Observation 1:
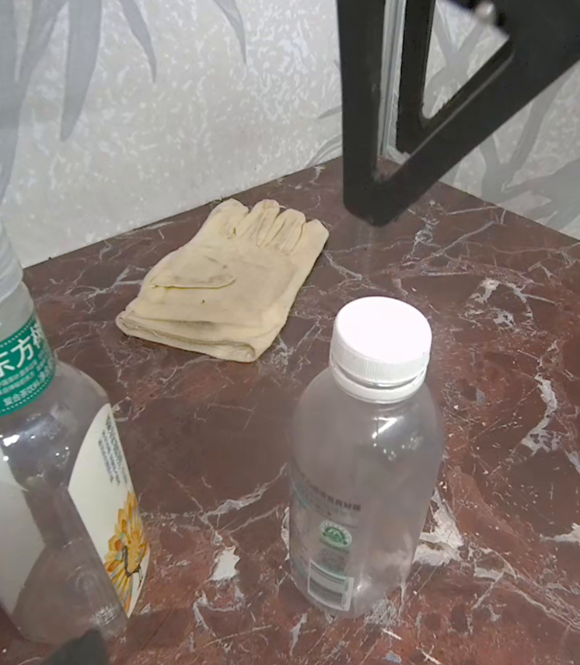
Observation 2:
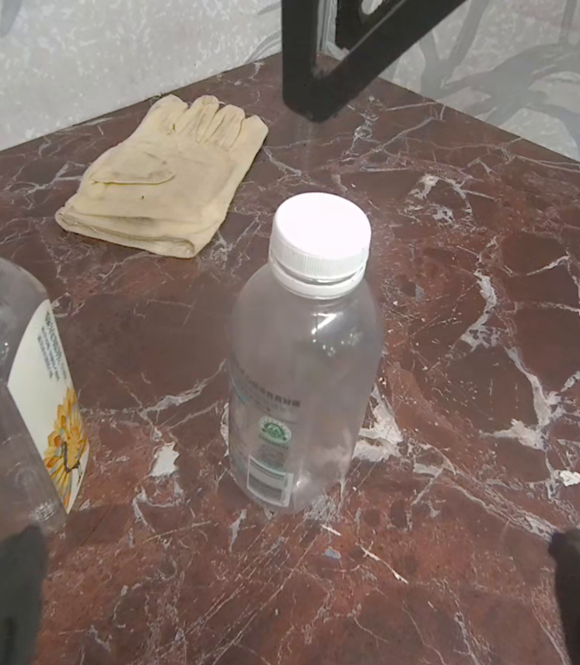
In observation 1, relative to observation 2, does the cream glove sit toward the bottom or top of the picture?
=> bottom
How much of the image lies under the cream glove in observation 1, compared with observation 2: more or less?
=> less
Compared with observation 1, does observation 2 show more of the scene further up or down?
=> down
